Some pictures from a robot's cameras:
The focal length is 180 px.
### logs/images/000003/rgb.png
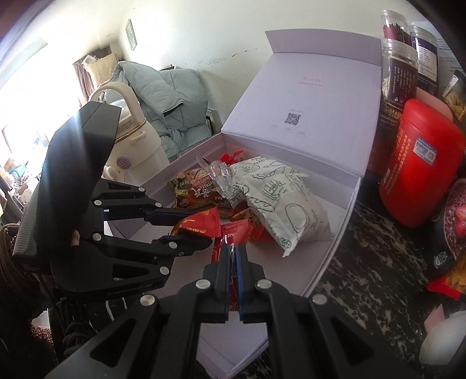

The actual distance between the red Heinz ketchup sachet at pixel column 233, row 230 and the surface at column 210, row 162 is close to 16.0cm.
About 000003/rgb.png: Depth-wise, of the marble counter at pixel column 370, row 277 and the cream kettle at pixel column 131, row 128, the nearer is the marble counter.
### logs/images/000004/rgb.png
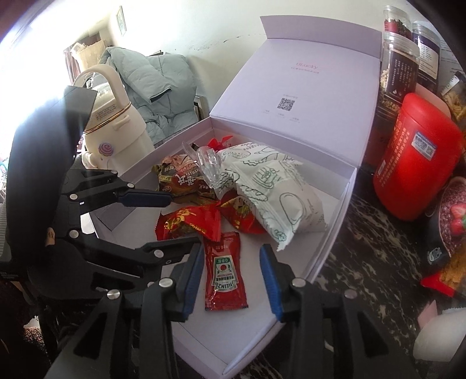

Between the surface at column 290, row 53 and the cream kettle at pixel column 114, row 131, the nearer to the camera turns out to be the cream kettle at pixel column 114, row 131.
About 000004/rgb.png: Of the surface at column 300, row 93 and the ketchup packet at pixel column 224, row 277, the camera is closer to the ketchup packet at pixel column 224, row 277.
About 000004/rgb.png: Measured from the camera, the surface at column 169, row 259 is 12.2cm away.
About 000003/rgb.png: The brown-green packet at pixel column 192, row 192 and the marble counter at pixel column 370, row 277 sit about 22.8cm from each other.
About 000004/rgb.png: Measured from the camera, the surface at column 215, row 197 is 20.5cm away.
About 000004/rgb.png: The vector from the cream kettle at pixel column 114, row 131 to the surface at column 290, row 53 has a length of 29.9cm.
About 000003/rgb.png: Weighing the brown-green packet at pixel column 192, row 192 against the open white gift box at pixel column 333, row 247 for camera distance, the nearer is the open white gift box.
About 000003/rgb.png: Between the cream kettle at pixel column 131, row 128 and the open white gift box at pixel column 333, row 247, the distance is 26.7cm.
